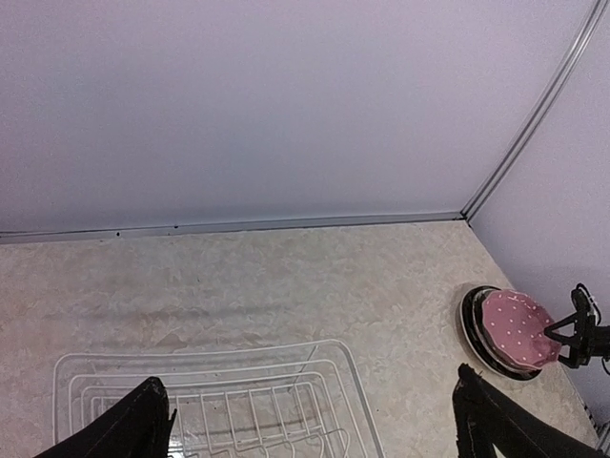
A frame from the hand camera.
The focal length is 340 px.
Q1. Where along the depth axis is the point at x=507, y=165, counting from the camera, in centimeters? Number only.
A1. 79.2

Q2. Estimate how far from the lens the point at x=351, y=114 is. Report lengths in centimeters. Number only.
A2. 52.6

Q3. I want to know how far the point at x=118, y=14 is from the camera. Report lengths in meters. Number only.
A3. 0.284

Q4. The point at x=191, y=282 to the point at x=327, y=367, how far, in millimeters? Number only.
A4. 235

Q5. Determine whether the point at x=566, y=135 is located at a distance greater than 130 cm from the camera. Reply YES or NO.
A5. NO

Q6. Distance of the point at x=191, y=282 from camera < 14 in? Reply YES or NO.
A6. NO

